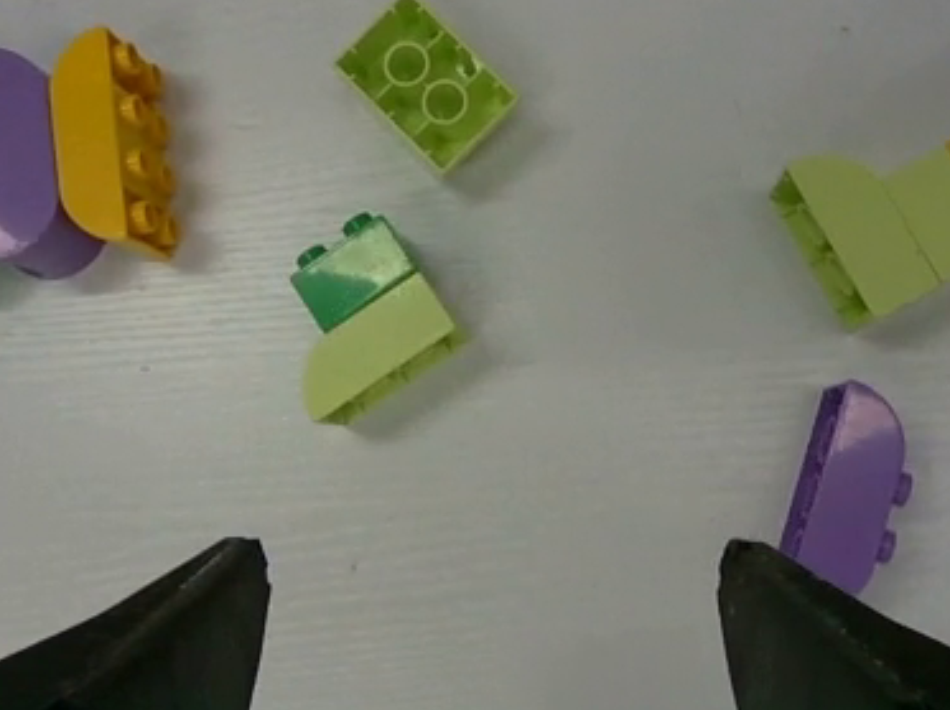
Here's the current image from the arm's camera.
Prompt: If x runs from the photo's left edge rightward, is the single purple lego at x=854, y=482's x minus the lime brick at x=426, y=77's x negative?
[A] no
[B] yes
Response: A

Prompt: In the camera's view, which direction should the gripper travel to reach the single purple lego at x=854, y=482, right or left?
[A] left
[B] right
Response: B

